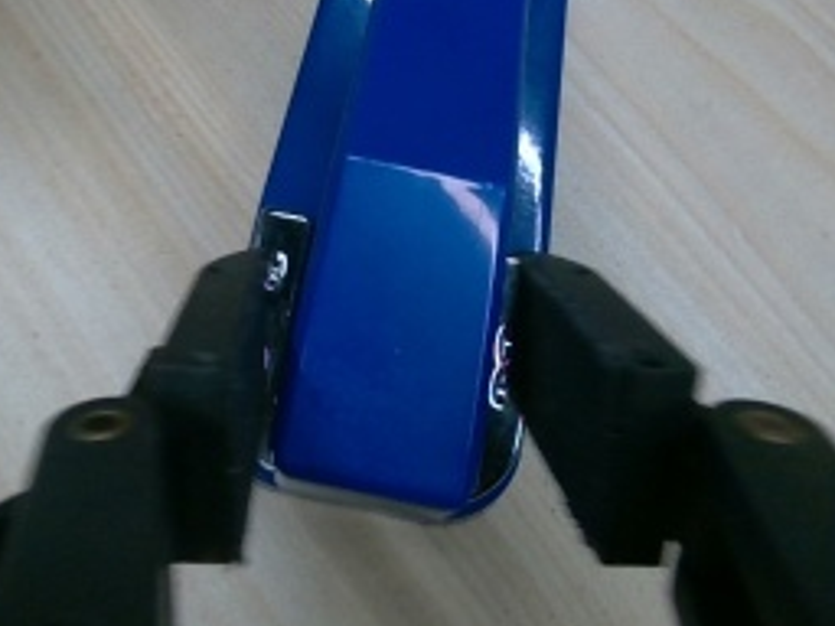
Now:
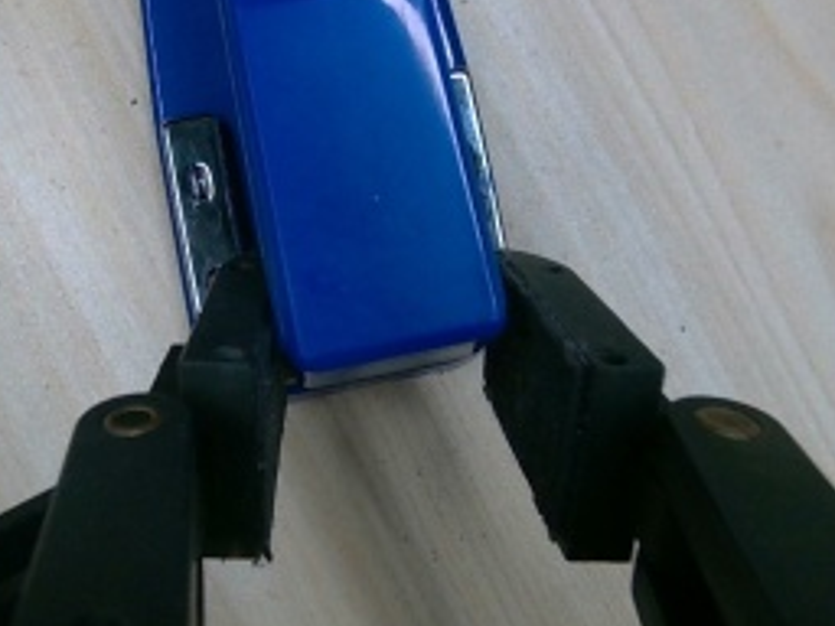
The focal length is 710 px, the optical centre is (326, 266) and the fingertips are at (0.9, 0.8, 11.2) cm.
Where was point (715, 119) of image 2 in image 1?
[760, 221]
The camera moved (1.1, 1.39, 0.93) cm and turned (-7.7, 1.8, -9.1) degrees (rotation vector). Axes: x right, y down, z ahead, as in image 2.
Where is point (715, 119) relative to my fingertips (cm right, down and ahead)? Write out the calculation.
Match in image 1: (760, 221)
Lens distortion: small
With the camera's turn undone = (760, 221) rotated by (7.7, -1.8, 9.1) degrees = (744, 194)
Parallax in y = 194 - 119 = 75 px
Pixels from centre = 194 - 266 = -72 px
Depth = (focal length · move down - pixels from centre · move ahead) / parallax = (710 · 1.39 - (-72) · 0.93) / 75 = (986.9 - (-66.96)) / 75 = 1053.86 / 75 = 14.1 cm
Right of the camera = (x - centre x) · depth / focal length = (715 - 326) · 14.1 / 710 = 7.7 cm
Down from the camera = (y - centre y) · depth / focal length = (119 - 266) · 14.1 / 710 = -2.9 cm
From the fingertips = (right, down, depth) - fingertips = (7.7, -2.9, 14.1) - (0.9, 0.8, 11.2) = (6.8, -3.7, 2.9) cm
Would closing now pinch that exact spot? no
